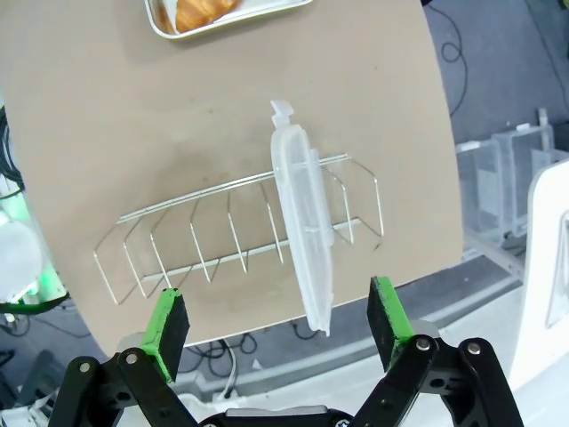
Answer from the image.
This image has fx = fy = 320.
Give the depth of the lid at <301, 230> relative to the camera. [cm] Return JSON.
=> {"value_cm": 24.6}
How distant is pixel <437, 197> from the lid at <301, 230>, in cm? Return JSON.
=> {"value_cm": 27.6}
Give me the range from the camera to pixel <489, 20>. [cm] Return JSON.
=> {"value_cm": 116.8}
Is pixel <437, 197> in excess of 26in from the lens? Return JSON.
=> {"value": false}
